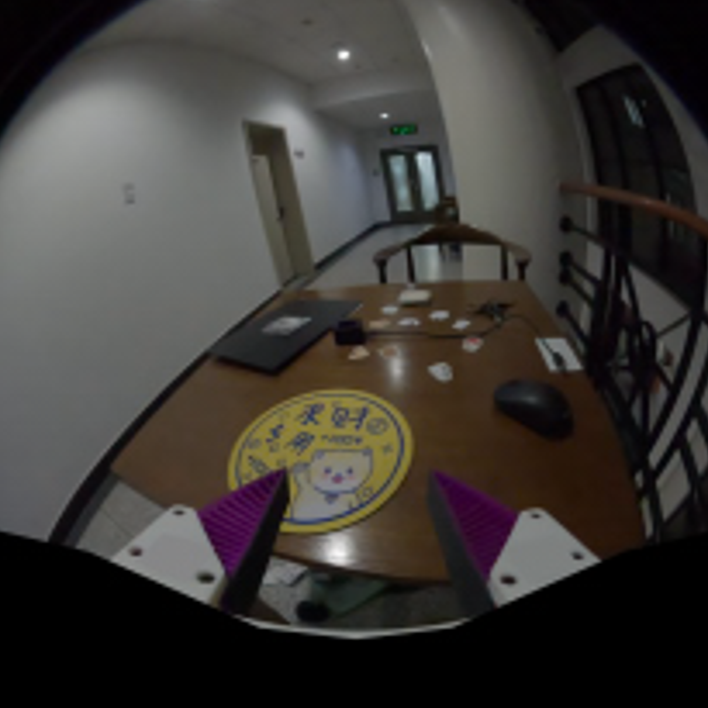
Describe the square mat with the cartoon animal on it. The mat is round, not square.
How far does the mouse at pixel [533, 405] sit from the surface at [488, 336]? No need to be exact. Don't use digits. twenty-two centimetres
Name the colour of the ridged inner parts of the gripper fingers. Purple
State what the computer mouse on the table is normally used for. It is used to move the pointer and click on things on a computer screen.
